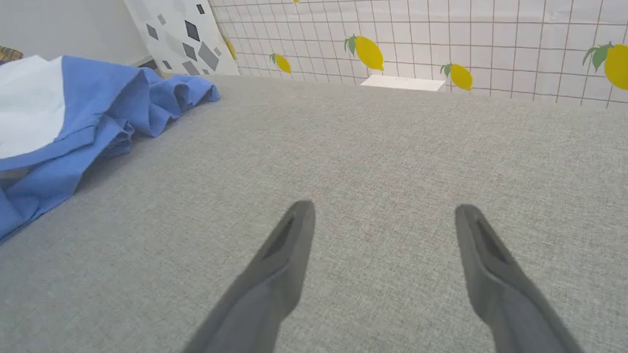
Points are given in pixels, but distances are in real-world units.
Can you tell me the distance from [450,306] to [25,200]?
0.35 m

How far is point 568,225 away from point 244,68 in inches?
50.95

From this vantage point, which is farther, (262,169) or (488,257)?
(262,169)

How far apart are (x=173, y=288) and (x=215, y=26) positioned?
1.25 meters

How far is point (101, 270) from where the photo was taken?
0.25m

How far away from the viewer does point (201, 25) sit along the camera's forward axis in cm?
133.6

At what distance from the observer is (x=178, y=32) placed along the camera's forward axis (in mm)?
1456

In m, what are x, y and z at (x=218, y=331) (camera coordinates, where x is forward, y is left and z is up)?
(0.072, 0.018, -0.030)

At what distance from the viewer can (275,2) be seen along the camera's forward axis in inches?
41.96

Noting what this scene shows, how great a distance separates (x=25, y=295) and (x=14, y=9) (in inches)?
73.64

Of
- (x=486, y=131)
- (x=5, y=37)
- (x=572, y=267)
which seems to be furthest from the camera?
(x=5, y=37)

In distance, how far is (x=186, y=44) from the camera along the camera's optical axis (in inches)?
58.11

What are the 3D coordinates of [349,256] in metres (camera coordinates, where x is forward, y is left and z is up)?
(0.197, -0.020, -0.044)

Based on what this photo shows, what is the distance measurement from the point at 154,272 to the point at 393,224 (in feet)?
0.48

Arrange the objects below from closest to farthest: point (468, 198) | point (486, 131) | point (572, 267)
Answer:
point (572, 267) → point (468, 198) → point (486, 131)

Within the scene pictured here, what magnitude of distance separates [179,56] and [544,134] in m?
1.56

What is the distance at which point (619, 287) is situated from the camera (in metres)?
0.14

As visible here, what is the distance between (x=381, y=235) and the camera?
0.20 metres

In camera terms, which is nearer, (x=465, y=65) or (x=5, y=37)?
(x=465, y=65)

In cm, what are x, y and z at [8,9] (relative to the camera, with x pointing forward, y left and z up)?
(159.6, 123.8, 68.3)

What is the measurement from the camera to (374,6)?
872 mm

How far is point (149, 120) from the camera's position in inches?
15.78

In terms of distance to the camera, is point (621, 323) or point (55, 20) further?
point (55, 20)
